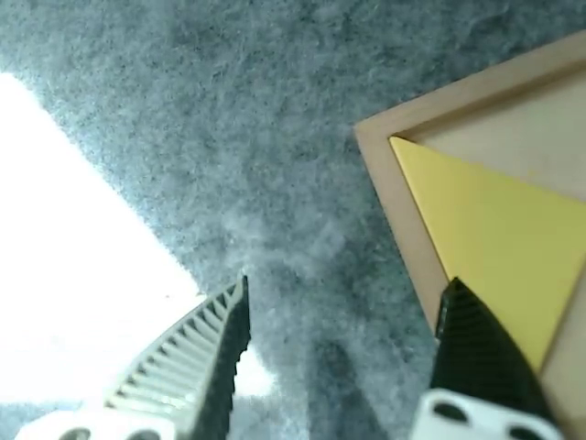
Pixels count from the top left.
| the point at x=453, y=169 ↔ the point at x=191, y=170 distance (cm) | 10.3 |
| the point at x=279, y=315 to the point at x=242, y=116 dist (cm) | 8.3 |
| sensor-to-point at x=565, y=35 distance (cm) | 14.7 |
| nearer item, the point at x=242, y=116 vs the point at x=453, y=169 | point at x=453, y=169 |
| measured depth of the point at x=45, y=387 (cm) | 17.0 |
| measured depth of the point at x=279, y=244 (cm) | 15.7 |
